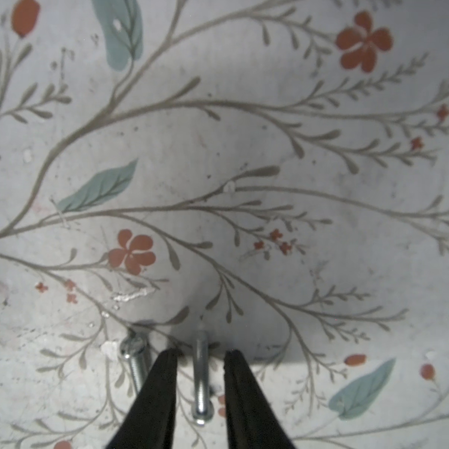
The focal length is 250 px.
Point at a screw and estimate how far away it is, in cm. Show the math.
Position in the image: (203, 410)
Endpoints: (202, 330), (202, 425)
Size in pixels = 425 - 330 = 95 px
Real size ≈ 3.7 cm
Depth = focal length × real size / size in pixels = 250 × 3.7 / 95 = 9.7 cm
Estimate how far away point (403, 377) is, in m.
0.10
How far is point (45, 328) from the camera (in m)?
0.09
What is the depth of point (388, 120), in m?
0.08
